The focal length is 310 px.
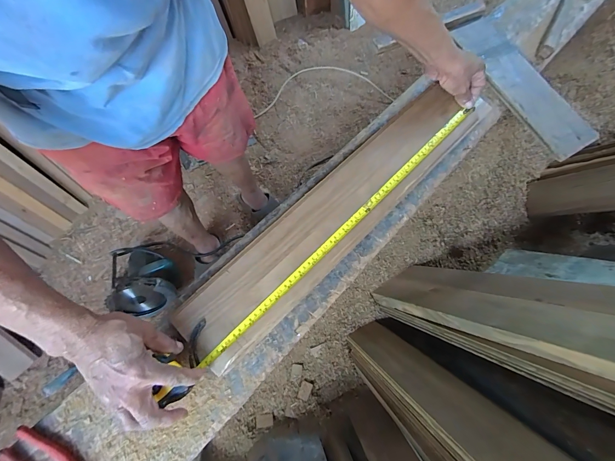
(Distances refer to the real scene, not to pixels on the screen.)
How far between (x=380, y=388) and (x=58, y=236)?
115.2 cm

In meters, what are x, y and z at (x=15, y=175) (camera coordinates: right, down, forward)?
(-0.879, -0.166, 0.947)

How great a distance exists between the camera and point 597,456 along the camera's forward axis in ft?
1.41

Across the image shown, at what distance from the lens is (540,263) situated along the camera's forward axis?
81.2 centimetres

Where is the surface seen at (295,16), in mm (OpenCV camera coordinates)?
(-61, -1058, 1550)

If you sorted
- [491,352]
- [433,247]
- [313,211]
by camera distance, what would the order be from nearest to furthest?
[313,211] → [491,352] → [433,247]

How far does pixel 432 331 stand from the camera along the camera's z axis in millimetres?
736

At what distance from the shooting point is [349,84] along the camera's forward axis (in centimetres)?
142.7

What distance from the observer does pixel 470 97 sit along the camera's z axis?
58.4cm

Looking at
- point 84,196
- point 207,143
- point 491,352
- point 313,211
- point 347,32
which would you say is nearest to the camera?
point 313,211

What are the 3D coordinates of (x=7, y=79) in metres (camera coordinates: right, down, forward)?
(-0.308, -0.155, 0.323)

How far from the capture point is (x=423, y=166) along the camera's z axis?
56.1 centimetres

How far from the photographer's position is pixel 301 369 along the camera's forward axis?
3.029ft

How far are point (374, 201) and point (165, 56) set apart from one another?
1.264ft

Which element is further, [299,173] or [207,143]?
[299,173]

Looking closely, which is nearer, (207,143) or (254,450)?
(207,143)

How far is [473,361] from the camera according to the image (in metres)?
0.71

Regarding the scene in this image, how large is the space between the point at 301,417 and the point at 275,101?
3.886ft

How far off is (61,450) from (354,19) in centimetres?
171.9

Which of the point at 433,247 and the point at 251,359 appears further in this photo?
the point at 433,247

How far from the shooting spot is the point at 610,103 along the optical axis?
957mm

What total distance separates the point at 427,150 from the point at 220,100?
1.343 feet

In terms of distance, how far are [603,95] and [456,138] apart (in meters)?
0.77
